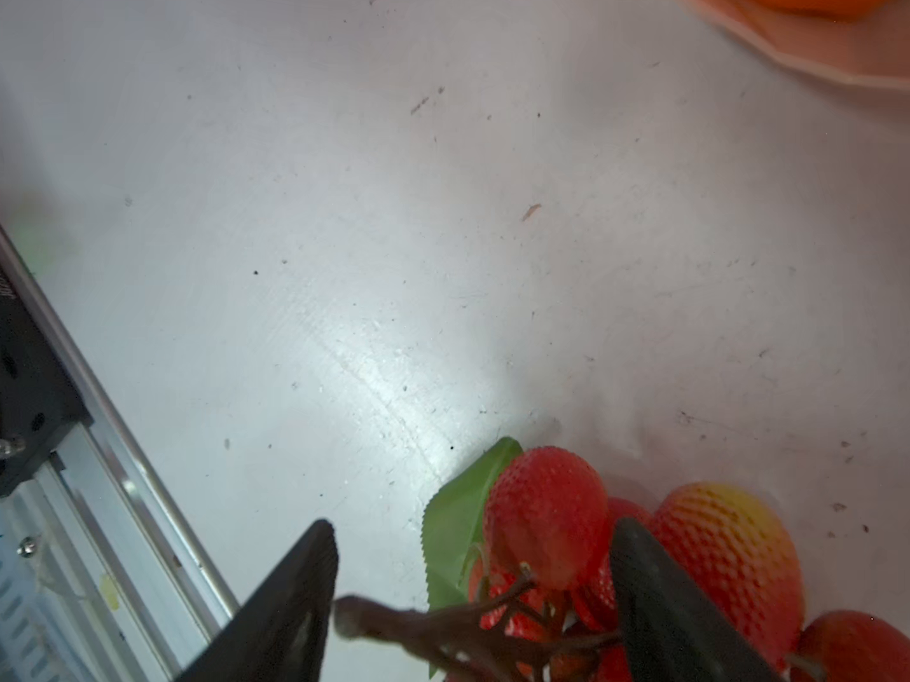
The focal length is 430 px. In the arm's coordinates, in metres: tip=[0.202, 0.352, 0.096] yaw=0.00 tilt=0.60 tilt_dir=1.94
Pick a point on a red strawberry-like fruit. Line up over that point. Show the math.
Red strawberry-like fruit: at (535, 529)
Going straight down, the gripper lands at: (493, 486)
Offset right in the image ~ 0.013 m
Offset up in the image ~ -0.008 m
Image right, in the arm's axes = (cos(yaw), sin(yaw)) = (cos(0.00), sin(0.00)) = (1.000, 0.000)
Image up, in the arm's axes = (-sin(yaw), cos(yaw)) = (0.000, 1.000)
Move = offset right * image right + offset up * image up = 0.013 * (1.000, 0.000) + (-0.008) * (0.000, 1.000) = (0.013, -0.008) m
Target = tip + move = (0.202, 0.352) + (0.013, -0.008) = (0.215, 0.344) m
Length of the move = sqrt(0.013**2 + (-0.008)**2) = 0.015 m
Lined up to begin with (within 0.02 m)? 0.015 < 0.02, so yes
